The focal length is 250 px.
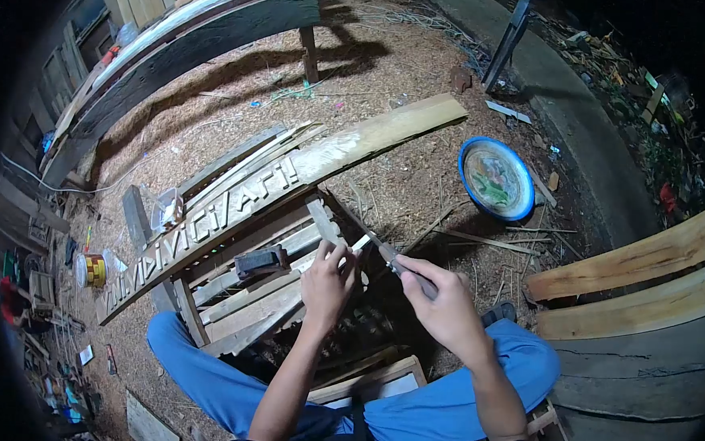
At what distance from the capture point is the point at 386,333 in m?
0.764

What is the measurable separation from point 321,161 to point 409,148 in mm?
623

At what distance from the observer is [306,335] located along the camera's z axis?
355 mm

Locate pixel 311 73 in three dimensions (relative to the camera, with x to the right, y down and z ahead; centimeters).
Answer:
(-20.9, -71.1, 103.8)

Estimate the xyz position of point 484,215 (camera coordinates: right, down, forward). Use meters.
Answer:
(0.511, -0.024, 0.862)

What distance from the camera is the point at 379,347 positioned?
0.752 meters

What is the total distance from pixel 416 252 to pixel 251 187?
59.2 centimetres

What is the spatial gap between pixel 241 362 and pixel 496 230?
40.88 inches

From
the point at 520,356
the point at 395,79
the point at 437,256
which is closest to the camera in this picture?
the point at 520,356

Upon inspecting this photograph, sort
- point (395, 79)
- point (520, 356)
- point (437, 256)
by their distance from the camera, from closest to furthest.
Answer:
1. point (520, 356)
2. point (437, 256)
3. point (395, 79)

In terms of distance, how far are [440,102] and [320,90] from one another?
80.4 cm

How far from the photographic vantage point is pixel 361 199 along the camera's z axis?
0.892 metres

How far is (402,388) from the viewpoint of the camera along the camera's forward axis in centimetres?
50.2

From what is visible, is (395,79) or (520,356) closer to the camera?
(520,356)

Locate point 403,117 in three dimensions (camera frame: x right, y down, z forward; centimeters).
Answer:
(10.2, -21.4, 47.3)

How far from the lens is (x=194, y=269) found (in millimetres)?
468

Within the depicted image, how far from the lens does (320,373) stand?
635 millimetres

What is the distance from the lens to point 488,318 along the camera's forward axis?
651 mm

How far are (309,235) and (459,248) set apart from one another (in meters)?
0.596

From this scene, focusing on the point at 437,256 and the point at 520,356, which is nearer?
the point at 520,356

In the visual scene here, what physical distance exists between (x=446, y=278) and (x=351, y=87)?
1125 millimetres

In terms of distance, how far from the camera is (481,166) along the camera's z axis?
930mm
